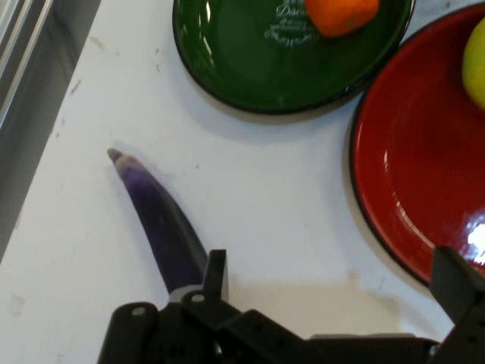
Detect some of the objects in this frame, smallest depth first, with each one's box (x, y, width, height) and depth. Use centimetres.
1. red plate: [351, 3, 134, 280]; 39.0 cm
2. purple eggplant: [108, 149, 100, 144]; 39.0 cm
3. green plate: [173, 0, 242, 114]; 44.9 cm

